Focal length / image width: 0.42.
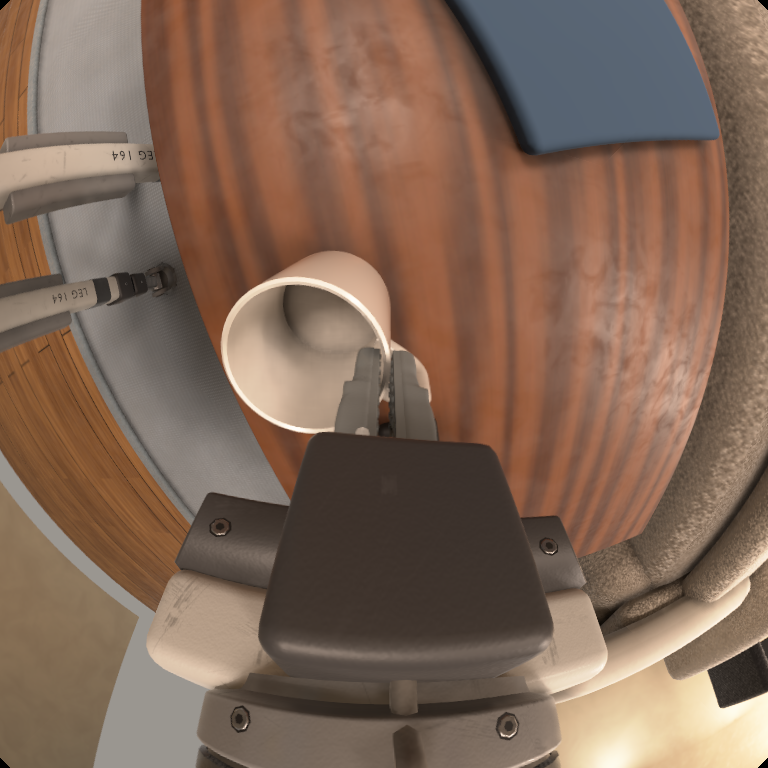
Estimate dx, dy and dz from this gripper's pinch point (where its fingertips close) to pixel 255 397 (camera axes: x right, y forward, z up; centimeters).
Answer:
(-7.5, 0.9, -1.9)

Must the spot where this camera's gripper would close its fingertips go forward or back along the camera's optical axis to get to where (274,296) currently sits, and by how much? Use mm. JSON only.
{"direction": "forward", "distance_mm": 39}

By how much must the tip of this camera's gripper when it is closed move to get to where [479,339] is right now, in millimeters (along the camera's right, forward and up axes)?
(86, 114, 30)

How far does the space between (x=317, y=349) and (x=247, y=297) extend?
11.6 cm

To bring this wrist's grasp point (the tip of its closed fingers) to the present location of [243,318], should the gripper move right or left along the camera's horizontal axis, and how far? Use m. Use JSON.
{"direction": "left", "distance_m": 0.077}

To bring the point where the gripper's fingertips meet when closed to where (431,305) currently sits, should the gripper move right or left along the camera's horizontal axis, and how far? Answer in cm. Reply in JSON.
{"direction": "right", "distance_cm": 4.0}

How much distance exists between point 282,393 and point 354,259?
0.323 feet

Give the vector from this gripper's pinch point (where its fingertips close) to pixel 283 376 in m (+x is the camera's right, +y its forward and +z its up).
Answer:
(-0.067, 0.039, -0.006)

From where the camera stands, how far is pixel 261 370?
19.2 cm

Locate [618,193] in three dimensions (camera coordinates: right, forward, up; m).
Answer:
(0.217, 0.206, 0.176)

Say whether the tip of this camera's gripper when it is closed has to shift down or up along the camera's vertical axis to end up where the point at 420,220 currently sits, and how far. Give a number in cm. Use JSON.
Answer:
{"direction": "up", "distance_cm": 11.9}

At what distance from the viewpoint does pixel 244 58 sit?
153 millimetres

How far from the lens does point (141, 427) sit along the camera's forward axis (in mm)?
845

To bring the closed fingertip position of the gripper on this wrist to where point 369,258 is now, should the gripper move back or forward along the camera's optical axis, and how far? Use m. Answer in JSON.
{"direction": "forward", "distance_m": 0.080}

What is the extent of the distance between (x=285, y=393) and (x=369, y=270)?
0.10 m

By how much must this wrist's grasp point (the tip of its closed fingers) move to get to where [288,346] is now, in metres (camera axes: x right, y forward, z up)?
(-0.071, 0.063, 0.017)

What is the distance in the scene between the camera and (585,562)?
80.8cm

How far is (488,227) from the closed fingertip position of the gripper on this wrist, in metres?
0.16

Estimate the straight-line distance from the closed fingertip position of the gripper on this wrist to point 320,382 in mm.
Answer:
68

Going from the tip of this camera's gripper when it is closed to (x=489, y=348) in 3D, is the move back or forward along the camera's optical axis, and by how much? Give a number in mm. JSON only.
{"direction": "forward", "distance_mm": 118}
